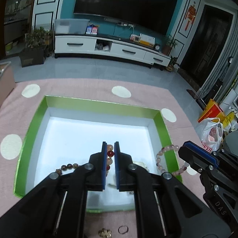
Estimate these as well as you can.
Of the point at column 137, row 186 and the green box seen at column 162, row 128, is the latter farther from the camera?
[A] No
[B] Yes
[B]
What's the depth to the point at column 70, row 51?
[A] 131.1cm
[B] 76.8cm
[A]
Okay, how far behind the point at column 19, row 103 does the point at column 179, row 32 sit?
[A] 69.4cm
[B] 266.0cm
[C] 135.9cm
[C]
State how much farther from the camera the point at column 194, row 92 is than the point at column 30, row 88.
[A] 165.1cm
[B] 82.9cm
[A]
